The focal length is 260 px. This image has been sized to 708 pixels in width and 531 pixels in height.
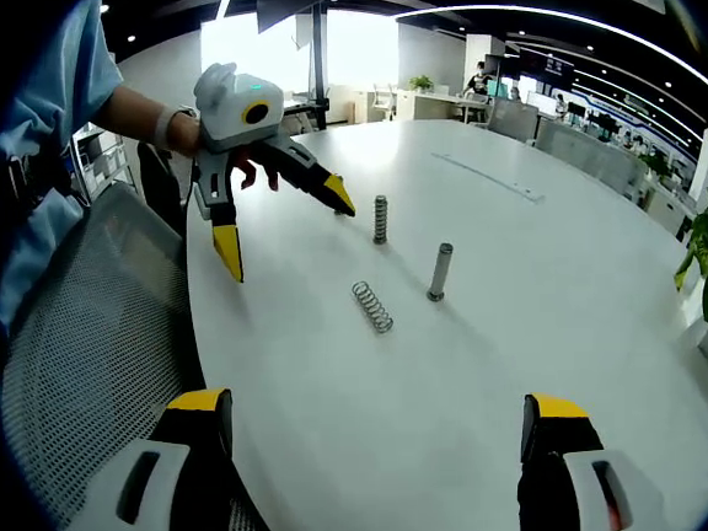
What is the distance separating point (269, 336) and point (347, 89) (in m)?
4.970

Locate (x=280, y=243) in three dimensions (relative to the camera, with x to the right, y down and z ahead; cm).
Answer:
(-9.2, -2.7, 32.2)

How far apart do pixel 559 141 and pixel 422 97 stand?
10.644 ft

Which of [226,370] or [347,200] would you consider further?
[347,200]

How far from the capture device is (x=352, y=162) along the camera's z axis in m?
0.550

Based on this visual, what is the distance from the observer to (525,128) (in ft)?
5.870

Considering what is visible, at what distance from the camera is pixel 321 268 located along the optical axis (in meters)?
0.283

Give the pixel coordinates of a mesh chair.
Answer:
(89, 365)

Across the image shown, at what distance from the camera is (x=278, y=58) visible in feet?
9.969

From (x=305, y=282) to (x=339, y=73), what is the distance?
4.888m

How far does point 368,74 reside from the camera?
3847 mm

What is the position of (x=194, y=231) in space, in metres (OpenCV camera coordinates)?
(-0.258, -0.056, 0.365)

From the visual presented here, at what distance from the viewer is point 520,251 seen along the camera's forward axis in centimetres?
29.5

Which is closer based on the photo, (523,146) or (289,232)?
(289,232)

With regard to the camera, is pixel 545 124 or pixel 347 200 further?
pixel 545 124

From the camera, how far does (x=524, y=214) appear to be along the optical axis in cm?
37.0

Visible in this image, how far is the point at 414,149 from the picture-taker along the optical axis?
24.98 inches

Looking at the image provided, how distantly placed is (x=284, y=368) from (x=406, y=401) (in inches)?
3.85
